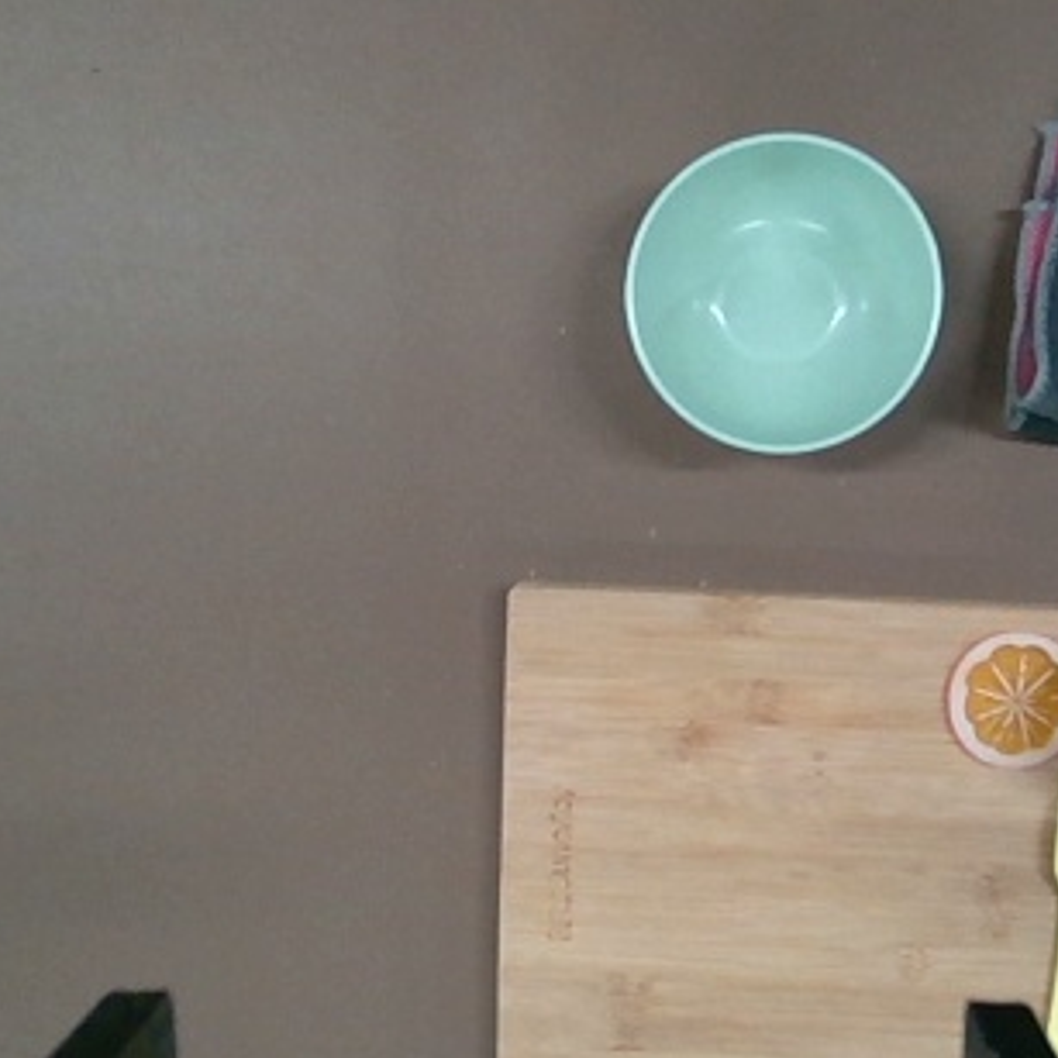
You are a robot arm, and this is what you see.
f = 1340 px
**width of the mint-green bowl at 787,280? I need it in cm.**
It's about 12.4 centimeters across.

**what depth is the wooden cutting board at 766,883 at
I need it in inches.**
22.6 inches from the camera.

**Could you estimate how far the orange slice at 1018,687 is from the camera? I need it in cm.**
Maybe 55.6 centimeters.

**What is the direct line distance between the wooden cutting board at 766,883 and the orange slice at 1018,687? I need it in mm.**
The distance is about 136 millimeters.

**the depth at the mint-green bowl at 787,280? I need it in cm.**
Somewhere near 54.7 centimeters.

